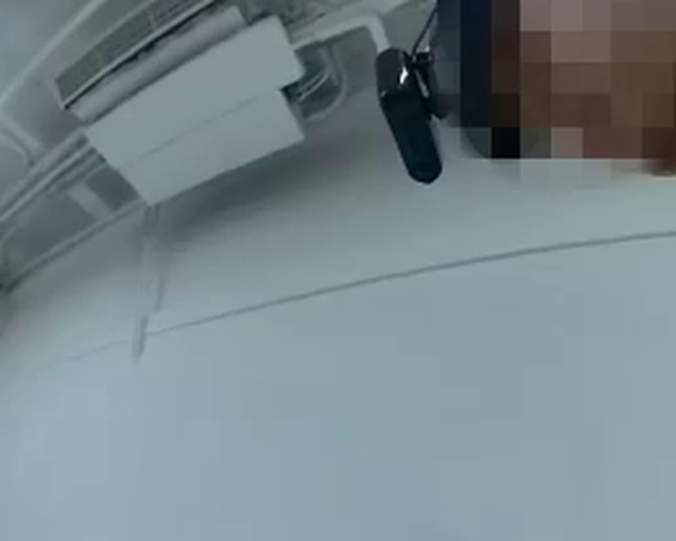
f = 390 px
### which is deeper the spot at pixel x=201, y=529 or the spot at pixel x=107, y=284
the spot at pixel x=107, y=284

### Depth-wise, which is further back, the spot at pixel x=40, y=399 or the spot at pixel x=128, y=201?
the spot at pixel x=128, y=201

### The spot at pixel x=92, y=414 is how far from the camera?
around 1.40 m

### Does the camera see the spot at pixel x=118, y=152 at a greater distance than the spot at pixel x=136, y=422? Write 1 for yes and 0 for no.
1

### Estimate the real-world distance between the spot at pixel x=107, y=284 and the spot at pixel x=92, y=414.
around 0.85 m

